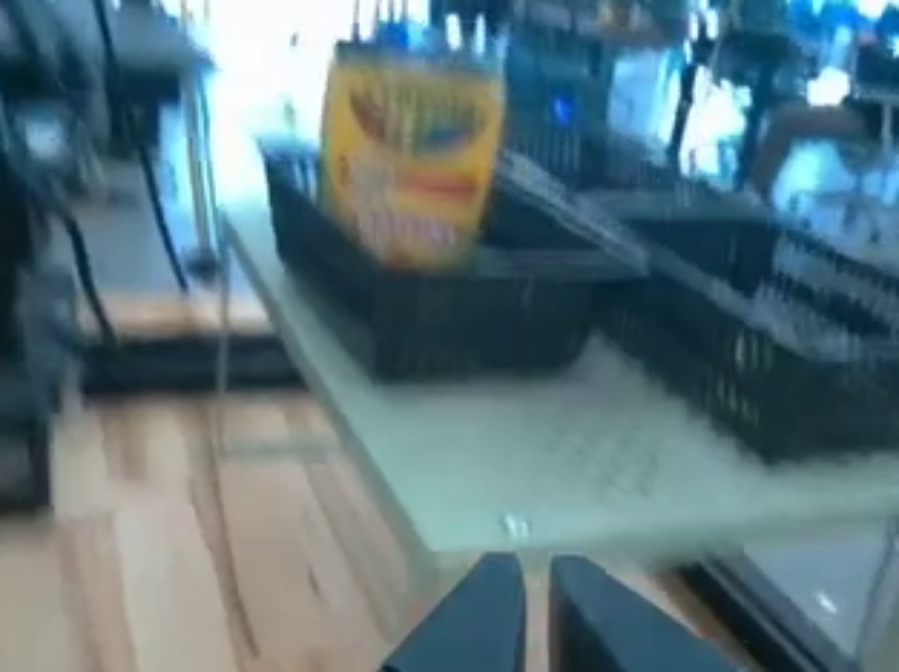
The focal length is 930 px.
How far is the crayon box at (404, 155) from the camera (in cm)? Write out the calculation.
True size ≈ 7.4 cm
Edge pixels: (321, 143), (494, 168)
Apparent size = √((494 − 321)² + (168 − 143)²) = 175 px
Depth = focal length × true size / apparent size = 930 × 7.4 / 175 = 39.3 cm
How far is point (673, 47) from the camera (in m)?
4.061
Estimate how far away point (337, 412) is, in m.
0.325
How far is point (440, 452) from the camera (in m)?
0.305
